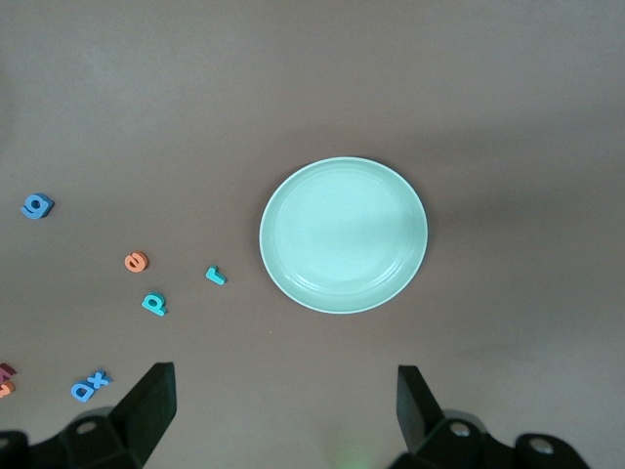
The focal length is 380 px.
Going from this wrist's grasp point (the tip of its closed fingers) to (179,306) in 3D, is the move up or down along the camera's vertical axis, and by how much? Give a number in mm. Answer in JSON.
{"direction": "down", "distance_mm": 35}

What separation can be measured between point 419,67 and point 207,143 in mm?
248

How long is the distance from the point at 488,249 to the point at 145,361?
0.497 meters

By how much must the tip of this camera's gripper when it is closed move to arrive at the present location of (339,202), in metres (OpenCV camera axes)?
(0.040, -0.100, 0.289)

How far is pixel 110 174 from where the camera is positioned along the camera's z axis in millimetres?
444

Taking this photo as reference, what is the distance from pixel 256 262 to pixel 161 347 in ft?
0.636

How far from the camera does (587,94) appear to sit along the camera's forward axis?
16.30 inches

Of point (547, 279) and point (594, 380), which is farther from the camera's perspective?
point (594, 380)

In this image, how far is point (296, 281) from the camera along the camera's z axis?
48.1 centimetres

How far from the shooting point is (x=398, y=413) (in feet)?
0.476

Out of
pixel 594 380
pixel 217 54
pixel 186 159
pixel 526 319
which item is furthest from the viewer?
pixel 594 380

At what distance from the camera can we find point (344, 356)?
1.766 ft

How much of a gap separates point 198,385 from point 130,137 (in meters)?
0.360

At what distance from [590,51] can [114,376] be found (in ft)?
2.390

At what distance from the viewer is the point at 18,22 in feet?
1.274

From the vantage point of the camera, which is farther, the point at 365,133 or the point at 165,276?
the point at 165,276

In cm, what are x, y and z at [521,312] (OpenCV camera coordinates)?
(28.3, 10.4, 51.3)

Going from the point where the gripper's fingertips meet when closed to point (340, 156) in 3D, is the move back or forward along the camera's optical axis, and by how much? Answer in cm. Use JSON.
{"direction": "forward", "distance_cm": 27.4}

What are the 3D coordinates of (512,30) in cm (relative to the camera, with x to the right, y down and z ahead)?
(20.7, -21.5, 39.2)

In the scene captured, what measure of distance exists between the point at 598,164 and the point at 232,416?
1.979ft

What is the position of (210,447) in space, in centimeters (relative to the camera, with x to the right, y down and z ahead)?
(-16.8, 34.0, 60.4)

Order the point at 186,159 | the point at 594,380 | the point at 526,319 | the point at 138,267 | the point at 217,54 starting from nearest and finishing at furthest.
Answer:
the point at 217,54
the point at 186,159
the point at 138,267
the point at 526,319
the point at 594,380

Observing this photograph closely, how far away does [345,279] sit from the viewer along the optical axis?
0.490 m

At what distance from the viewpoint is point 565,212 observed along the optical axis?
46.3 centimetres

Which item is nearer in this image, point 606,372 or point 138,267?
point 138,267

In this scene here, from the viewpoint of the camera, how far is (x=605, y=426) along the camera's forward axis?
0.588 m

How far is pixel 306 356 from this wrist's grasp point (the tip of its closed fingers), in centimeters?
39.1
